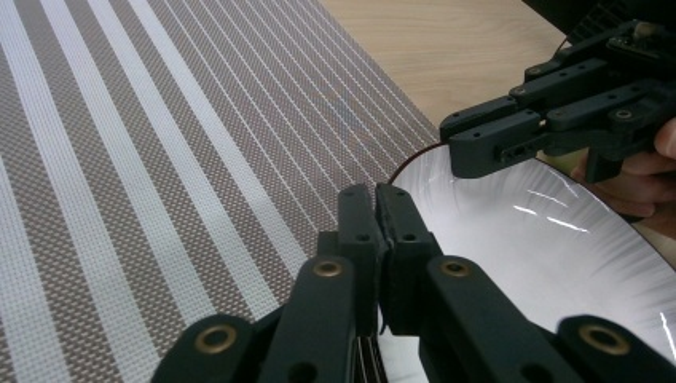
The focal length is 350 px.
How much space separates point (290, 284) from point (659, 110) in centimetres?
16.8

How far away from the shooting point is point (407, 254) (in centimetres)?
7.7

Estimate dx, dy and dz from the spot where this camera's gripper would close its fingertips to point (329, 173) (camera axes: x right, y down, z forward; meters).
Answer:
(-0.015, -0.018, 0.084)

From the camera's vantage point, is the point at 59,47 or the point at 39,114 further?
the point at 59,47

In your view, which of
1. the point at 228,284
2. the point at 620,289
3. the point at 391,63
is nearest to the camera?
the point at 228,284

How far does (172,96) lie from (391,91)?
160 mm

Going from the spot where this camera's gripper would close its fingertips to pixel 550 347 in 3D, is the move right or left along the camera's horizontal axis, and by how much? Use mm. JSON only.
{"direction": "right", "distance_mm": 21}

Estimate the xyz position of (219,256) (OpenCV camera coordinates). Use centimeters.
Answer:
(-5.1, 2.7, 14.6)

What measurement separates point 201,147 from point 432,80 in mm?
220

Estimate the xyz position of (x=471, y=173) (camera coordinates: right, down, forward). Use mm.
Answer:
(63, -9, 164)

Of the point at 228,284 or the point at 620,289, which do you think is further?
the point at 620,289

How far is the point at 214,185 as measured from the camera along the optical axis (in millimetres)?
166

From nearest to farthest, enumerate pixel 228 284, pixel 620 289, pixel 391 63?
pixel 228 284
pixel 620 289
pixel 391 63

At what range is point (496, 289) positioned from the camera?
0.063 m

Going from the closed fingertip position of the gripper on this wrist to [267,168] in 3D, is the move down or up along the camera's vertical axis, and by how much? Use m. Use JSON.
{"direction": "up", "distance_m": 0.020}

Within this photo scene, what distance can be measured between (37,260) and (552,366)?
0.156 meters

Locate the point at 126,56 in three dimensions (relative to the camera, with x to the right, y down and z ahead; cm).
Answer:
(-12.0, -7.6, 19.5)

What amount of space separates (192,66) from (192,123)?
0.162 ft

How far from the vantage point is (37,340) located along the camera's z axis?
109 mm

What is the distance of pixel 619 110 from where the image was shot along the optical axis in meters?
0.144

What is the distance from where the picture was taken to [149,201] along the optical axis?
0.490 ft

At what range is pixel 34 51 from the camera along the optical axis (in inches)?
6.85

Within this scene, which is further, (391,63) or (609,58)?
(391,63)

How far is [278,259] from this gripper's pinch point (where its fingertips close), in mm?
60

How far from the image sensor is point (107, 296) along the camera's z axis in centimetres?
12.3

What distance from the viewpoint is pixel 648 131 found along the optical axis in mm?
146
